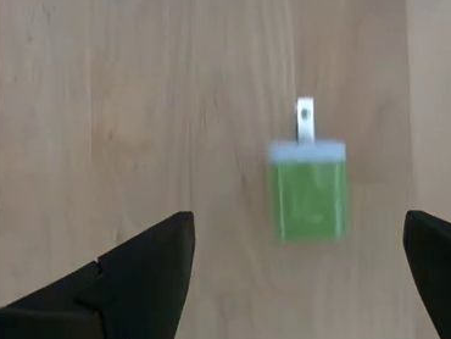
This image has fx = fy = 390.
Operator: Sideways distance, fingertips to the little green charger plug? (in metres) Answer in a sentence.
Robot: In the left-right direction, the little green charger plug is displaced from the claw by 0.007 m to the right.
